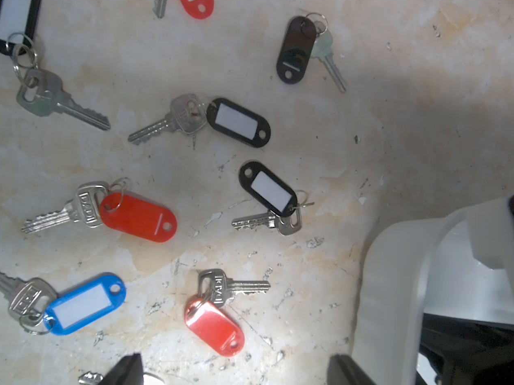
[request] The small silver metal key located at (50, 101) closer than 10 cm to the fingertips?
A) No B) Yes
[reply] A
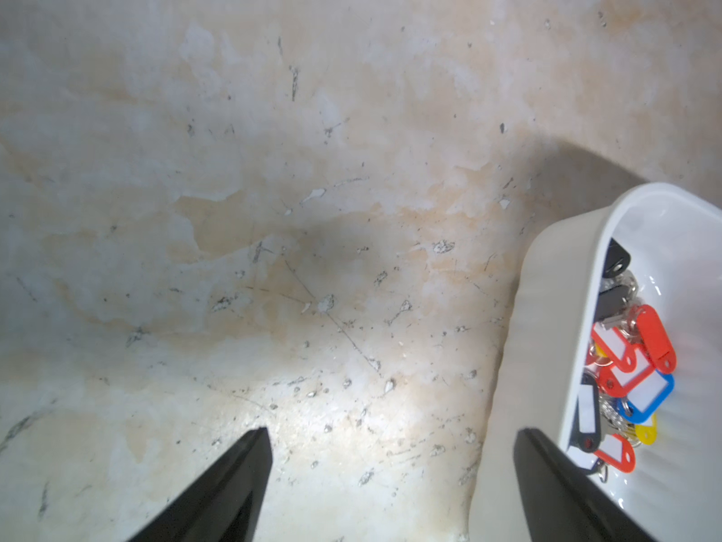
[request] The red-tagged key located at (649, 324) closer than 11 cm to the fingertips?
A) Yes B) No
[reply] B
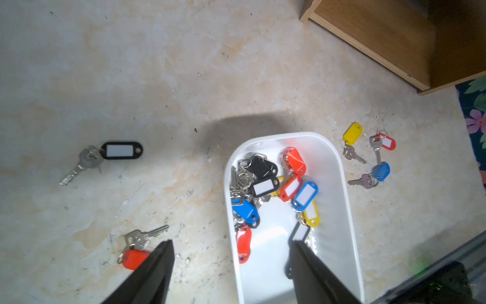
[request] The red-tagged key located at (292, 158) closer than 10 cm to the fingertips?
A) No B) Yes
[reply] A
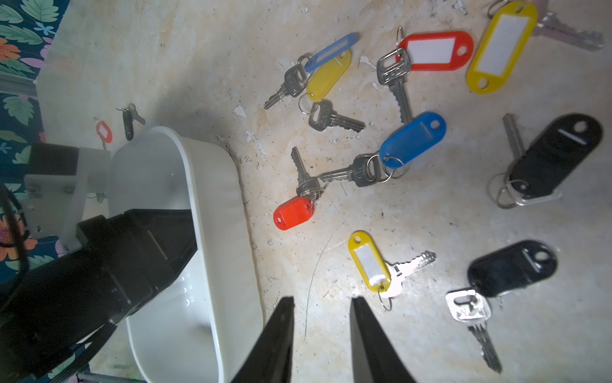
[request] The black tag located at (538, 162) closer than 10 cm to the fingertips?
A) Yes B) No
[reply] B
